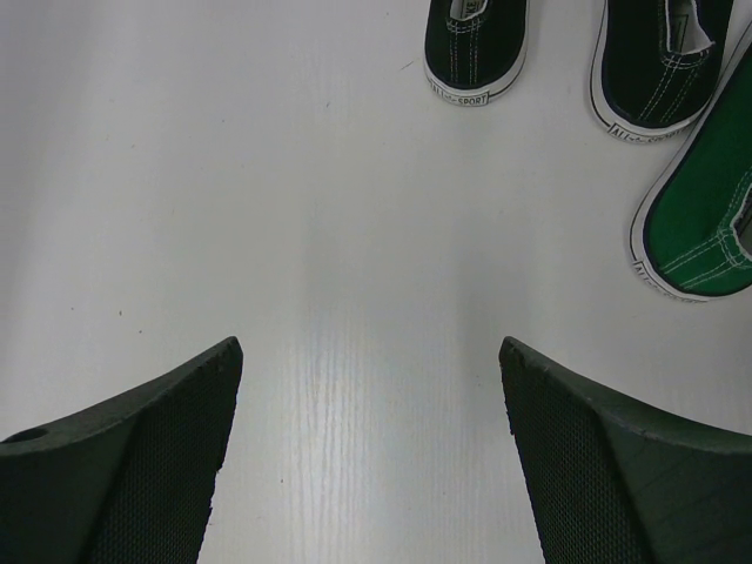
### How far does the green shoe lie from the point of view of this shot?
about 8.2 in

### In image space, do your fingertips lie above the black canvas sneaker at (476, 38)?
no

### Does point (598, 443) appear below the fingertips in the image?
yes

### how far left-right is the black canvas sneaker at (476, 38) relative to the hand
2.3 in right

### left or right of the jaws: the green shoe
right

